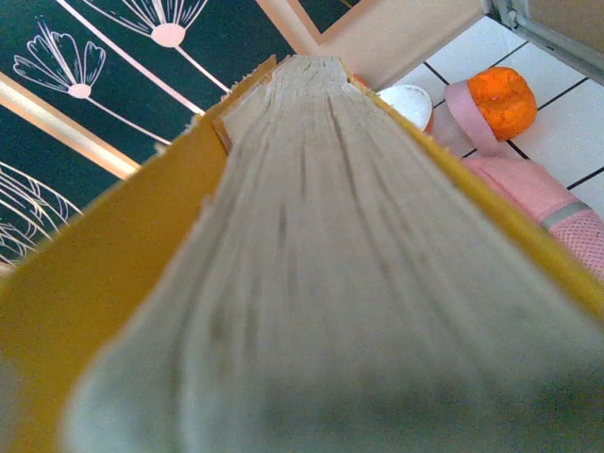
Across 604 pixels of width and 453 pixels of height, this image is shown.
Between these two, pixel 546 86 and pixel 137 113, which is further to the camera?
pixel 137 113

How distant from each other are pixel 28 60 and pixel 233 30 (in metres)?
0.268

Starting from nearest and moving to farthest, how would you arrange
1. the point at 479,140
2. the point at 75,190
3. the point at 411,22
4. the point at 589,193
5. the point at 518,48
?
the point at 589,193 < the point at 479,140 < the point at 518,48 < the point at 411,22 < the point at 75,190

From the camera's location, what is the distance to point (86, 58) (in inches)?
19.28

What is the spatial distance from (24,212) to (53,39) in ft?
1.028

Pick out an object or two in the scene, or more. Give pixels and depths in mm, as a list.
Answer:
- white bowl [406, 102]: 454 mm
- orange fruit [500, 98]: 368 mm

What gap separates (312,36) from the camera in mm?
524

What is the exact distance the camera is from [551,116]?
0.380 metres

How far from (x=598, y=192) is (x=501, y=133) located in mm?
101

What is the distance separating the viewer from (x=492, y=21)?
49.6 centimetres

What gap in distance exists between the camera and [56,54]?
480 mm

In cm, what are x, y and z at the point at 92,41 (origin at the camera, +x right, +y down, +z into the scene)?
(-27.0, -24.5, 47.8)

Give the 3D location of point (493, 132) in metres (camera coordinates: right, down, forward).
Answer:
(0.193, -0.098, 0.372)

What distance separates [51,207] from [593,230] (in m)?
0.742

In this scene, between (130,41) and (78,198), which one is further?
(78,198)

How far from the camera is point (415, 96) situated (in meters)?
0.445

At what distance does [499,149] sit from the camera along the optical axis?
1.231 feet

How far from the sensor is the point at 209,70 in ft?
1.740
